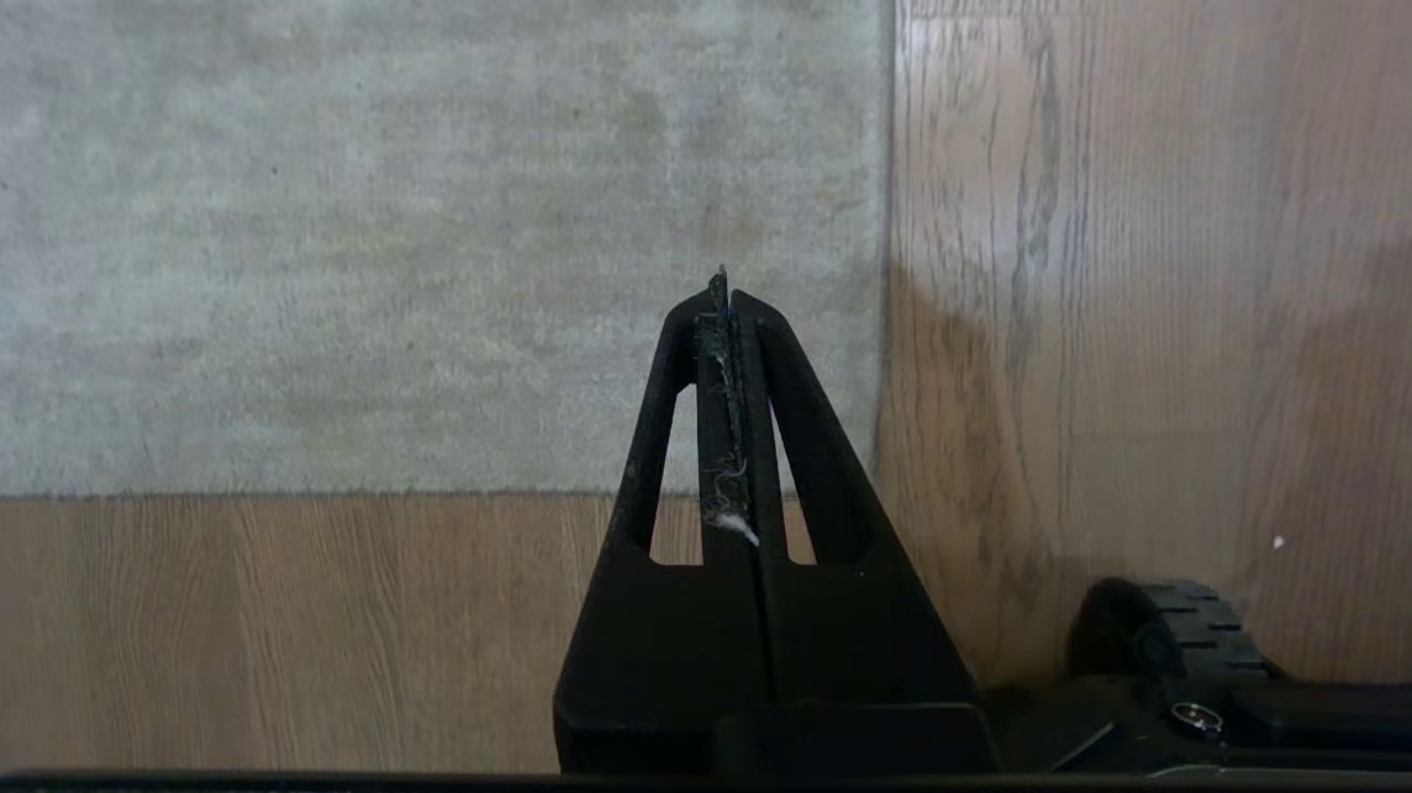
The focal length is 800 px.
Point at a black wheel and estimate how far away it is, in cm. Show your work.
Position in the image: (1155, 630)
Endpoints: (1074, 627), (1242, 629)
Size in pixels = √((1242 - 1074)² + (629 - 627)²) = 168 px
True size ≈ 10.7 cm
Distance from the camera = focal length × true size / size in pixels = 800 × 10.7 / 168 = 51.0 cm
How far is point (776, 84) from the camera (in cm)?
55.1
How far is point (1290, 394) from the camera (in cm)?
58.1
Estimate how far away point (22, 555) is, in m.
0.639
